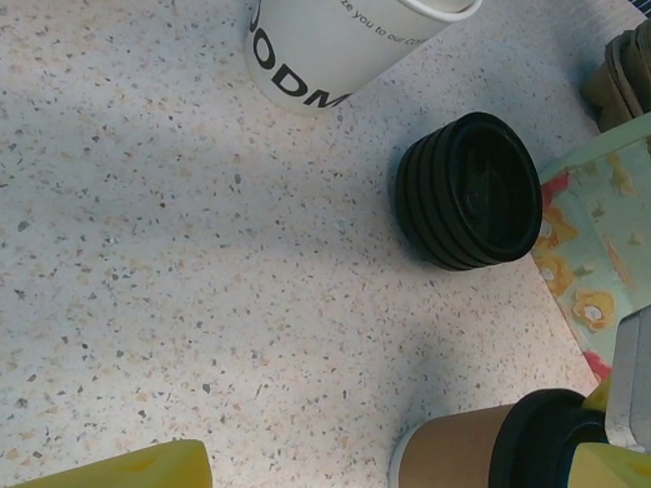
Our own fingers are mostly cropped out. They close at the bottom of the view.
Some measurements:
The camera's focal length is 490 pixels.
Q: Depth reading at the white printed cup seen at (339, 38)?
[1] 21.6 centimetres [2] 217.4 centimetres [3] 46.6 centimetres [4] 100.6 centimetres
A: 1
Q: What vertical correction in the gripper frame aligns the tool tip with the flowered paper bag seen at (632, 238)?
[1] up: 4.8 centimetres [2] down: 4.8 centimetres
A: 2
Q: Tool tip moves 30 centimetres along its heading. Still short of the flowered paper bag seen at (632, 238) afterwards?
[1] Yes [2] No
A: 2
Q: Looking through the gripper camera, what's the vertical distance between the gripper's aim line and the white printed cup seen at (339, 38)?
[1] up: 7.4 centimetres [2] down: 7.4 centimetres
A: 1
